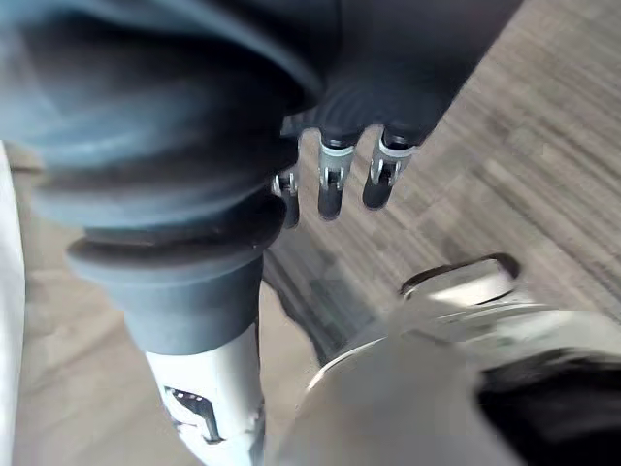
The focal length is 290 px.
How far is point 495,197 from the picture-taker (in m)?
0.515

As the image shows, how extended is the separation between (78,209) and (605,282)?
25.58 inches

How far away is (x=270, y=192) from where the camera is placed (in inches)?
2.71

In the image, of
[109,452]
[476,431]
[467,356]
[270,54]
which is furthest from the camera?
[109,452]

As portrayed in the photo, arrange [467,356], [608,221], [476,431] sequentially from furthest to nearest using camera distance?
[608,221] → [467,356] → [476,431]

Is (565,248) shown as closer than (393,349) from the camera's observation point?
No

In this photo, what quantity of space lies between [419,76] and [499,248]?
546 millimetres

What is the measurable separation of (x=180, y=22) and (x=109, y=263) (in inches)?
1.64

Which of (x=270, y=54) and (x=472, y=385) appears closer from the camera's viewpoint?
(x=270, y=54)

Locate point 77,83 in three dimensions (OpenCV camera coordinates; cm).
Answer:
(-3.0, -2.1, 3.9)

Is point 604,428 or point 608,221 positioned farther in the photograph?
point 608,221

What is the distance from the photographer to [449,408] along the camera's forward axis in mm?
113

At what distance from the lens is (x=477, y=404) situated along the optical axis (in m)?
0.118

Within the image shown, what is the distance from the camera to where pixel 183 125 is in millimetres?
43

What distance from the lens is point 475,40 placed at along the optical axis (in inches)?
2.50

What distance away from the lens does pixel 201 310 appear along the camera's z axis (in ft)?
0.216

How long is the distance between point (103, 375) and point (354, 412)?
1.019 ft

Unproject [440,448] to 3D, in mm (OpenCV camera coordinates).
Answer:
(46, 67, 97)

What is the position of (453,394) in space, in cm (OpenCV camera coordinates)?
(6.2, 6.1, 12.0)

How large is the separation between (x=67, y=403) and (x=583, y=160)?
2.470 ft

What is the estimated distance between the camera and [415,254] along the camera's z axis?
581 mm

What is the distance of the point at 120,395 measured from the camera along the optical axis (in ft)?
1.016

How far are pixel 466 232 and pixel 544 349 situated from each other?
0.483 meters
